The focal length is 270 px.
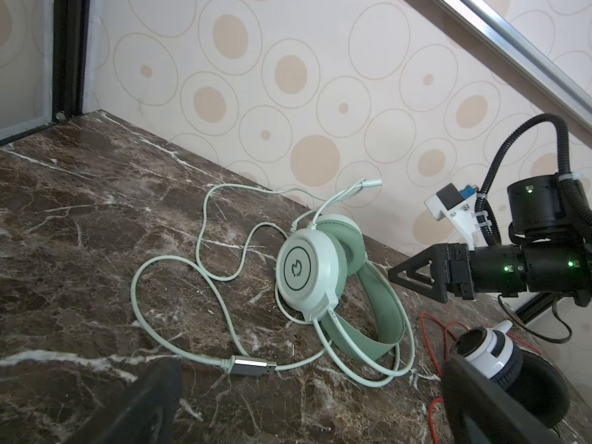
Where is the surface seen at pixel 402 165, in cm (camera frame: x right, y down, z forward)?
(23.0, -11.3, 56.3)

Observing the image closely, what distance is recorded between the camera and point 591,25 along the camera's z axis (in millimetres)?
421

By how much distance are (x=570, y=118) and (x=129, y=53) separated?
2.688ft

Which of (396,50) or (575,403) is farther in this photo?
(575,403)

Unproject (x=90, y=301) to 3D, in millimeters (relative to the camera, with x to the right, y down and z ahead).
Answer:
(-188, 68, 256)

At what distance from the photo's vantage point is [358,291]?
460 millimetres

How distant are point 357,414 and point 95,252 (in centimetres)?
32.5

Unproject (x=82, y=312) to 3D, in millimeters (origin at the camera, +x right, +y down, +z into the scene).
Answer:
(-187, 75, 245)

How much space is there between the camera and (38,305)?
23.5 centimetres

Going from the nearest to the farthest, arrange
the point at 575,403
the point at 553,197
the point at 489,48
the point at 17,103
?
the point at 553,197 → the point at 17,103 → the point at 489,48 → the point at 575,403

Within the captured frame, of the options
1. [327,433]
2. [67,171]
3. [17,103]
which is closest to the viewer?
[327,433]

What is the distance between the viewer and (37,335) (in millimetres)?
220

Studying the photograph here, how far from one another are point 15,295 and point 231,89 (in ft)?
1.304

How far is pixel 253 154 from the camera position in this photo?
0.550 meters

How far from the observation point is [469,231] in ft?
1.179

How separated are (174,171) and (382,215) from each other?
447 millimetres

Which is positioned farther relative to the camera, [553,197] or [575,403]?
[575,403]

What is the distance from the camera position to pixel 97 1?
427mm

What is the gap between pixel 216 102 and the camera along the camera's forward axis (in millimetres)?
502

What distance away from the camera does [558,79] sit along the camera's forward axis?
434 millimetres

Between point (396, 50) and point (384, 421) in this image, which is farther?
point (396, 50)

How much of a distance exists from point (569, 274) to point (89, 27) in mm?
735

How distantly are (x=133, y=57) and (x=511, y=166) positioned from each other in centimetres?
76.1
